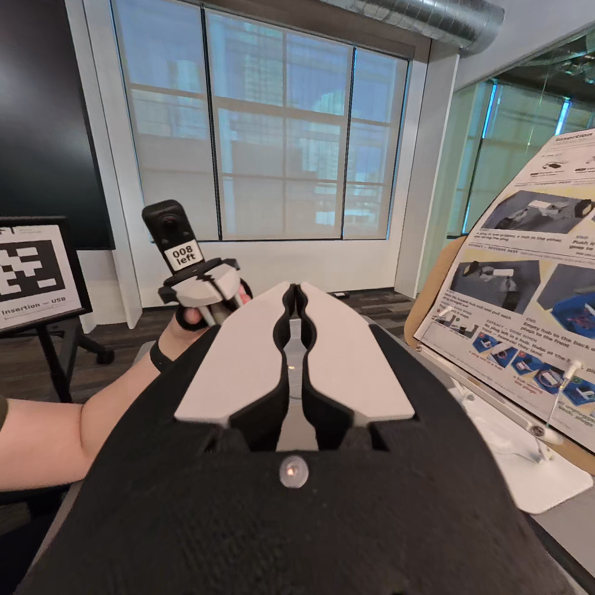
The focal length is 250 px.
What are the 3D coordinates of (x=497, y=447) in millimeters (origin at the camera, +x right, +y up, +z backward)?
(338, -253, -421)

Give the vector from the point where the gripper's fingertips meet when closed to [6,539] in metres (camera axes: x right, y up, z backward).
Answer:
(-0.447, -0.380, -0.240)

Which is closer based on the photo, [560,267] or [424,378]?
[424,378]

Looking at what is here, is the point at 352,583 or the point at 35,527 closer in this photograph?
the point at 352,583

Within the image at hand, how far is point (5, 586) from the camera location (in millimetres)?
319

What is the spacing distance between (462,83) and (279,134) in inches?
79.66

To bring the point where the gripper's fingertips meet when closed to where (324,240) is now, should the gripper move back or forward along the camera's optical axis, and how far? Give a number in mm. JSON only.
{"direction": "forward", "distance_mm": 3063}

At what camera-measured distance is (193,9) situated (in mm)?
2199

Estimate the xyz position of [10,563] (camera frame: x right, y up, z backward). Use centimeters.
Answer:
(-39.7, -36.8, -34.5)

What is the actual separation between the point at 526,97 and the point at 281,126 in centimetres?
365.8

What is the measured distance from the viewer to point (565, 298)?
0.318 meters

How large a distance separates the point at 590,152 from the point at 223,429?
60.8 cm

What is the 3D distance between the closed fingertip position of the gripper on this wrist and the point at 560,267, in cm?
39.6

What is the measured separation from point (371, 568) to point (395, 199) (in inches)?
148.93

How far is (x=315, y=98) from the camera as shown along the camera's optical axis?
273.8cm

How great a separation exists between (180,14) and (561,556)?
362.0 centimetres

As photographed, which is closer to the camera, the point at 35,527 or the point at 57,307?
the point at 35,527

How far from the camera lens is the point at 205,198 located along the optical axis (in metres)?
2.689

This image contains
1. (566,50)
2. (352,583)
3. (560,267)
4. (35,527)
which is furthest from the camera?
(566,50)

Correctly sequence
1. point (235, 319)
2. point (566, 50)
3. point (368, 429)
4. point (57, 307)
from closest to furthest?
1. point (368, 429)
2. point (235, 319)
3. point (57, 307)
4. point (566, 50)

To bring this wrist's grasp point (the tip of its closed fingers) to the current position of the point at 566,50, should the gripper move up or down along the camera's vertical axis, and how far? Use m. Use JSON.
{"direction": "up", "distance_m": 2.495}

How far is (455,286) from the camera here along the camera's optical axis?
0.454 m

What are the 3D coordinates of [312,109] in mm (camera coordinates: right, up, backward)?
(167, 2081, -2769)

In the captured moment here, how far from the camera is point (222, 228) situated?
2.833 metres

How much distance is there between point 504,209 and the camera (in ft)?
1.394

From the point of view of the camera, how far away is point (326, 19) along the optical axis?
8.020ft

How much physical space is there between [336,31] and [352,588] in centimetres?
370.1
